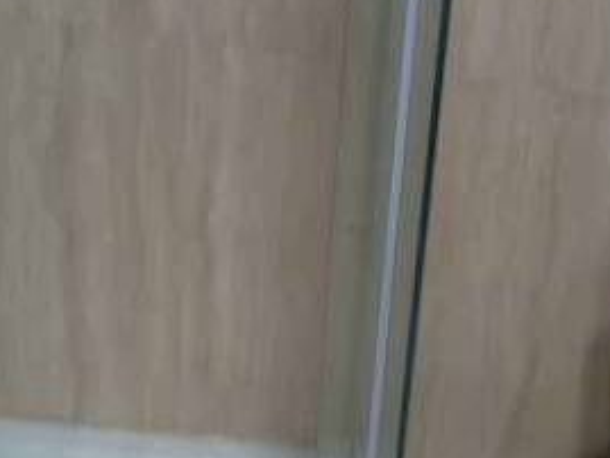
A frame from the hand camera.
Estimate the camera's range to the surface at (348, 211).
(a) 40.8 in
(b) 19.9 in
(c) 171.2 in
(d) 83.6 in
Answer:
(a) 40.8 in
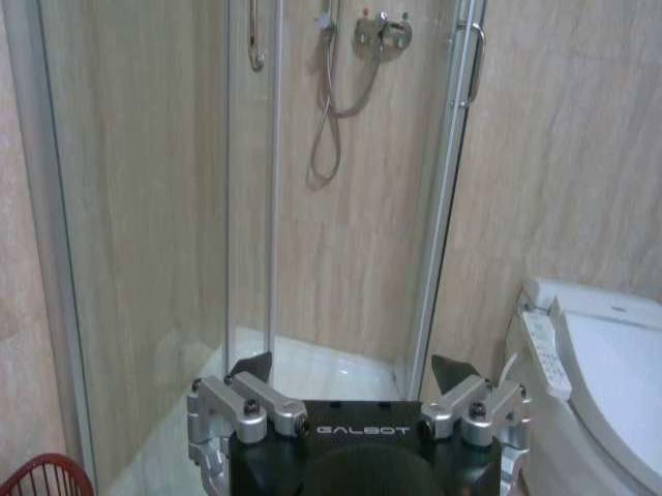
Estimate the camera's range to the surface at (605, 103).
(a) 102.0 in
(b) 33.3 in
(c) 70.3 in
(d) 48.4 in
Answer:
(d) 48.4 in
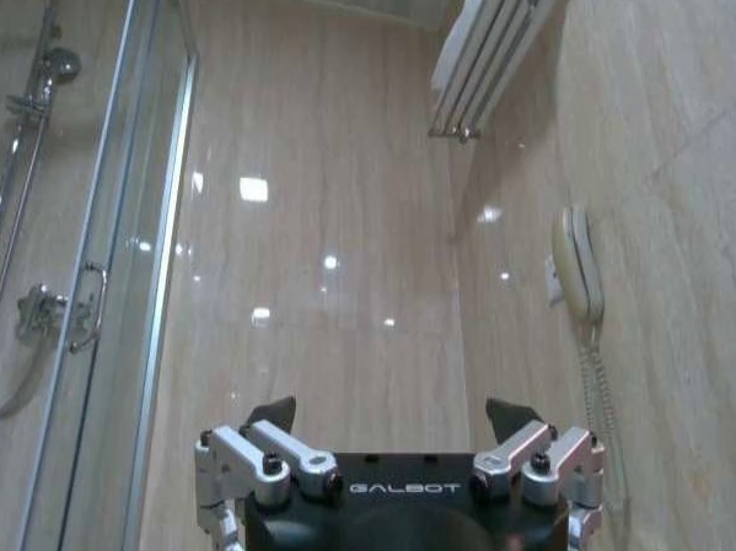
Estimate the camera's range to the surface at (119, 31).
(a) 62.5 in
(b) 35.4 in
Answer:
(a) 62.5 in
